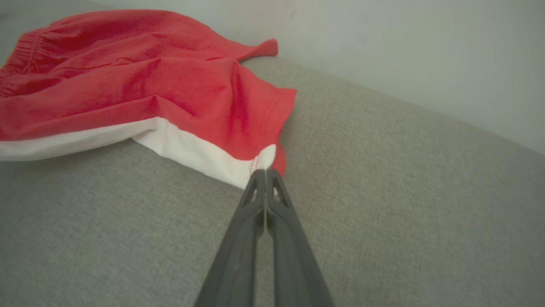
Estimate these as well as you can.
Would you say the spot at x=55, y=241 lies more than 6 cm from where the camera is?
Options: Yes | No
Yes

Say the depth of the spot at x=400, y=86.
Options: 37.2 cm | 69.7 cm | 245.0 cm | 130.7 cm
37.2 cm

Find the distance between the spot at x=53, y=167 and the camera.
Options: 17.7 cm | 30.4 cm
17.7 cm

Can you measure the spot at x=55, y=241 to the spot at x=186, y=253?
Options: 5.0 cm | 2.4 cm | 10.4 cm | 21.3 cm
10.4 cm

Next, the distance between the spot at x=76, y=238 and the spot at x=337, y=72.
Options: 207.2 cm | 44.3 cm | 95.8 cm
44.3 cm

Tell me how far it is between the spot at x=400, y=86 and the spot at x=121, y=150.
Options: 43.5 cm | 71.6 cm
43.5 cm

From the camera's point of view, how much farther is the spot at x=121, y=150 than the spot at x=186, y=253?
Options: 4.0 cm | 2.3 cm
4.0 cm

